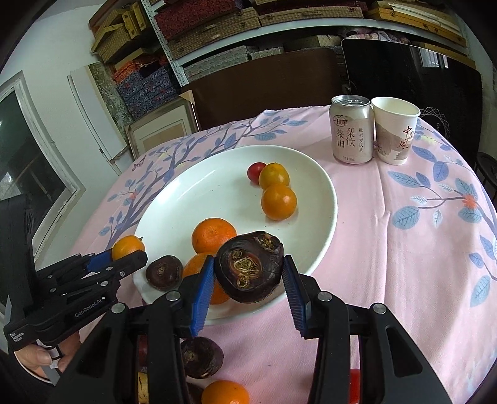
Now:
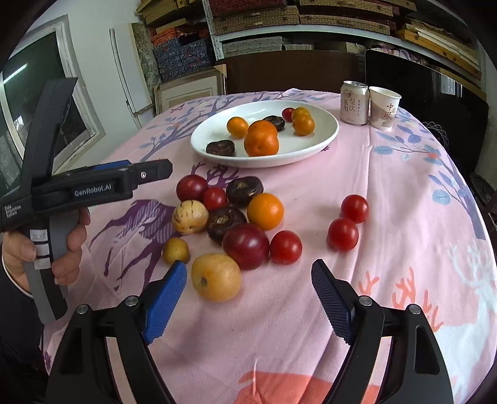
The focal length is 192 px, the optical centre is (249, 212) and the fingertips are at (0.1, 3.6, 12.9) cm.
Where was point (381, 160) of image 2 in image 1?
[405, 242]
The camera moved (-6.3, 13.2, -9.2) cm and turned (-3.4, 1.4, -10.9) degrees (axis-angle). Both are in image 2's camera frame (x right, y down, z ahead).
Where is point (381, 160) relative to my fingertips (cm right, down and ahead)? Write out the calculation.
Match in image 1: (405, 242)
Lens distortion: too large to triangulate
Depth ≈ 24.0 cm
Right of the camera ≈ 20.6 cm
Down from the camera ≈ -8.1 cm
Offset = (right, down, depth) − fingertips = (20.6, -8.1, 24.0) − (0.1, 3.6, 12.9) = (20.5, -11.7, 11.1) cm
If I closed now, would that point be between the fingertips? no
